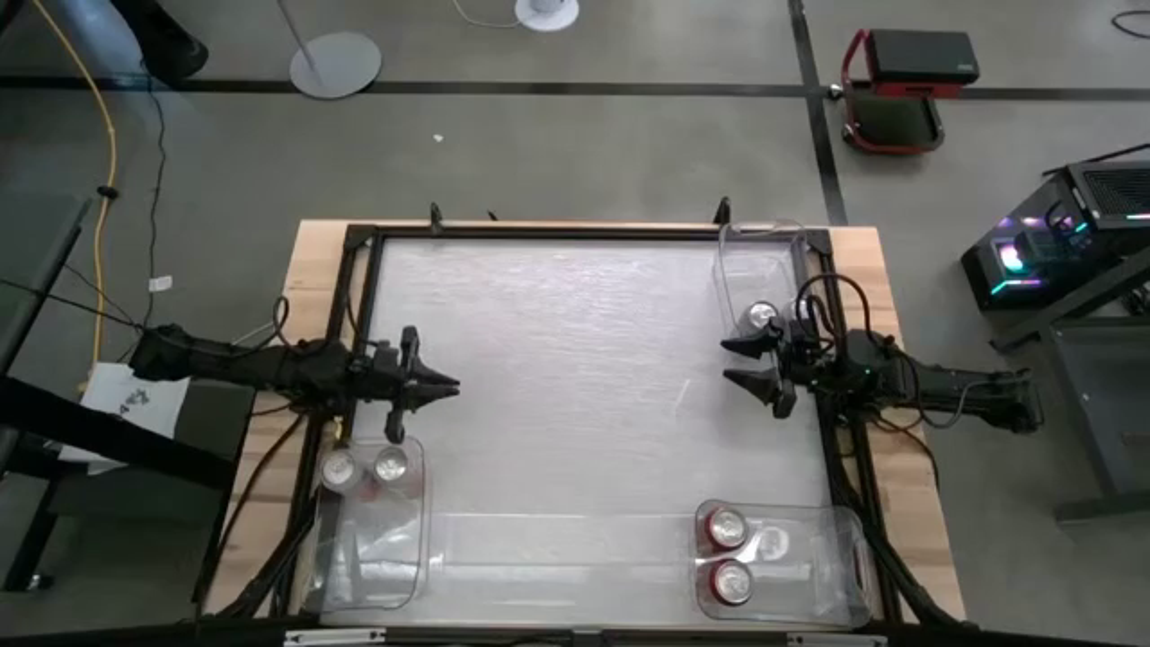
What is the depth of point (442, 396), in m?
0.891
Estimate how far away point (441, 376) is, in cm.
89.5
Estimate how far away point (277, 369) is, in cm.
85.3
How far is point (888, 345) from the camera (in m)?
0.792
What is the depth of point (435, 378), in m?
0.892
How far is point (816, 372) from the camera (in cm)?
85.6
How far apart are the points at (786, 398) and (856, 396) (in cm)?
18.3
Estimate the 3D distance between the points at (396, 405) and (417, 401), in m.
0.041
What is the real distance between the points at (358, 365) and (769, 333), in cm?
64.4
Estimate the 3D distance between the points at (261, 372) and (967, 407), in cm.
109.3
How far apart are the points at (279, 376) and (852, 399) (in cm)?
88.2
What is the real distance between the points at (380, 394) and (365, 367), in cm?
4.8
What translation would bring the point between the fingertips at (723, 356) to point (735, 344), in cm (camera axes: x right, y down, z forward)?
2.6, -1.9, 2.1
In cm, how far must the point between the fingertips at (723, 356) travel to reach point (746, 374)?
5.4
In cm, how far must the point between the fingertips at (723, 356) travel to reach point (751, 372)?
5.6
